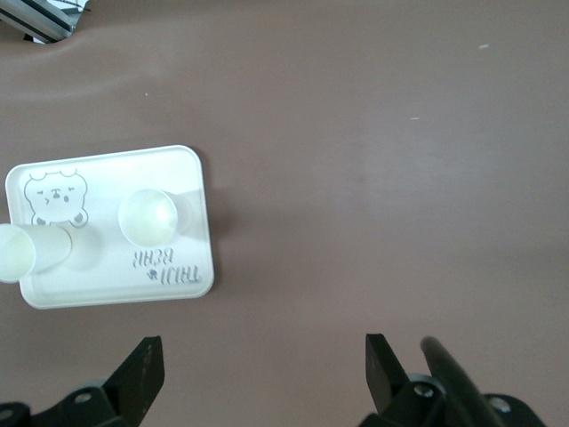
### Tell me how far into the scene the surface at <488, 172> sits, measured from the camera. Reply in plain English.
Depth: 46.1cm.

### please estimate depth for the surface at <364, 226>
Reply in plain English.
Looks like 48.2cm.

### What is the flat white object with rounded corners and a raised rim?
It is a tray.

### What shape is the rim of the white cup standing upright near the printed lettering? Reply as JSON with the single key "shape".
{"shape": "round"}

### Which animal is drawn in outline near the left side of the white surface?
A bear is drawn there in simple outline.

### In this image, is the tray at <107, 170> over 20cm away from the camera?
yes

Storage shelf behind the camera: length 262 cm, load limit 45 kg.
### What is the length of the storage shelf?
The storage shelf is 262 cm long.

